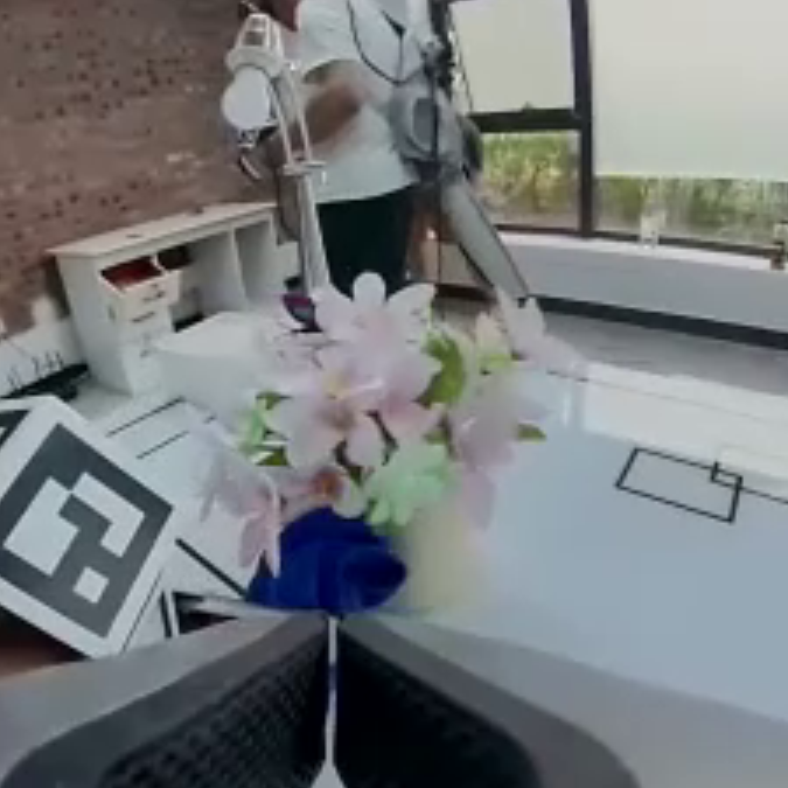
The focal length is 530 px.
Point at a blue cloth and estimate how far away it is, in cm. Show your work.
Location: (337, 565)
Endpoints: (282, 556), (403, 570)
Span in pixels = √((403 - 282)² + (570 - 556)²) = 122 px
Actual span ≈ 6.4 cm
Depth = focal length × actual span / span in pixels = 530 × 6.4 / 122 = 27.8 cm
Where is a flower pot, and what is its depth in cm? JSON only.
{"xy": [439, 551], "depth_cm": 30.4}
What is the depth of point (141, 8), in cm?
266.6
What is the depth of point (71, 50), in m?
2.444
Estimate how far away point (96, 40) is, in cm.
252.7
